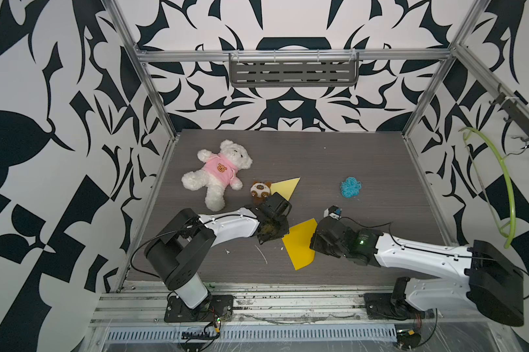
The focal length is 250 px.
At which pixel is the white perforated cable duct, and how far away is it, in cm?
(276, 332), 71.7 cm
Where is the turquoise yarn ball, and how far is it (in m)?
(350, 188), 0.999 m
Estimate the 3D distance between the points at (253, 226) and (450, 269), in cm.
42.1
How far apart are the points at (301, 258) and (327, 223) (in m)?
0.24
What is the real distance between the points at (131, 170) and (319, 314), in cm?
83.0
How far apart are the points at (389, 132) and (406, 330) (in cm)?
85.2
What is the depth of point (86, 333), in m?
0.71
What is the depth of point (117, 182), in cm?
86.5
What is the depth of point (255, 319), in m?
0.73
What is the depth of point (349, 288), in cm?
81.0
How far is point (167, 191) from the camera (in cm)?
103.5
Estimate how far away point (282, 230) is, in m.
0.81
